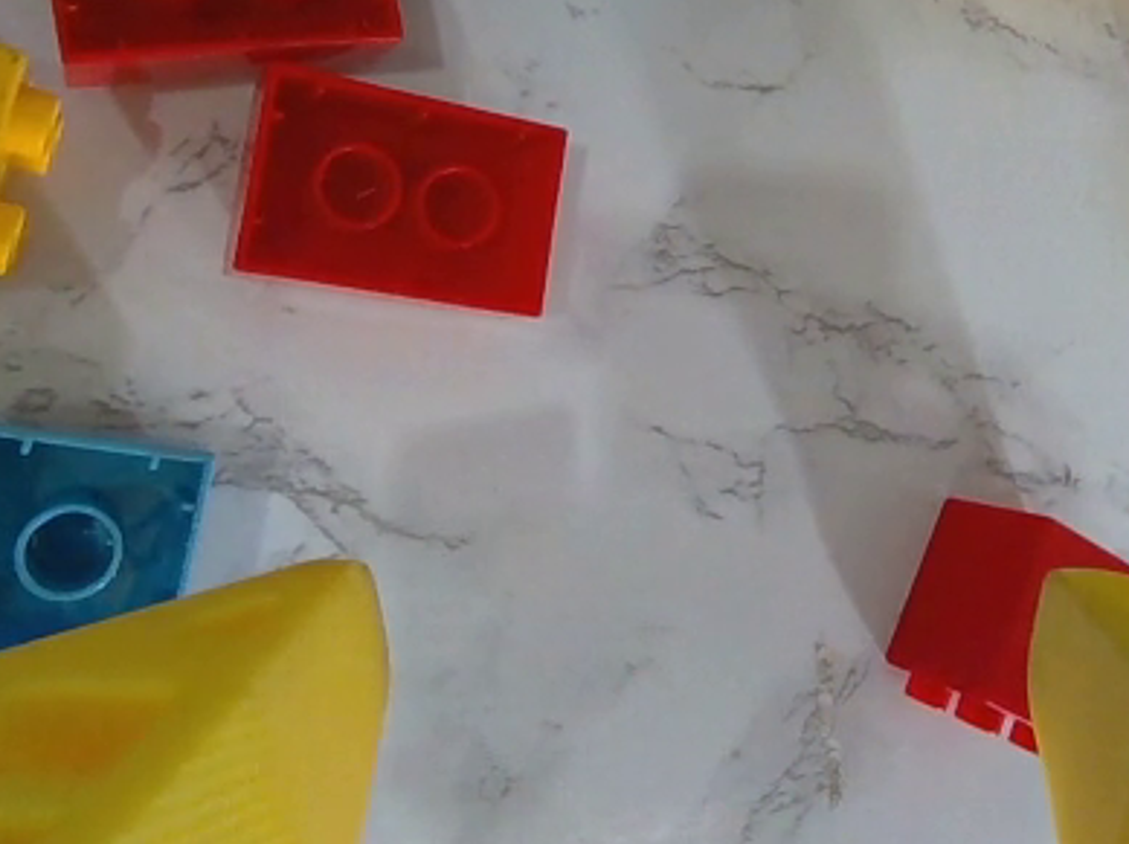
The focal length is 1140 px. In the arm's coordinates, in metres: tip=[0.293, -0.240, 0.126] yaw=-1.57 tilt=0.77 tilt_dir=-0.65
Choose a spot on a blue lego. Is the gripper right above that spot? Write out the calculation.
Blue lego: at (68, 529)
Where the gripper would land: (376, 481)
Gap right in the image: about -0.047 m
Gap up in the image: about -0.003 m
Image right, in the arm's axes = (cos(yaw), sin(yaw)) = (cos(-1.57), sin(-1.57)) = (0.001, -1.000)
Image up, in the arm's axes = (-sin(yaw), cos(yaw)) = (1.000, 0.001)
Move = gap right * image right + gap up * image up = -0.047 * (0.001, -1.000) + (-0.003) * (1.000, 0.001) = (-0.003, 0.047) m
Target = tip + move = (0.293, -0.240) + (-0.003, 0.047) = (0.290, -0.193) m
Distance to move = sqrt((-0.003)^2 + 0.047^2) = 0.047 m
Lined up (within 0.02 m)? 0.047 >= 0.02, so no
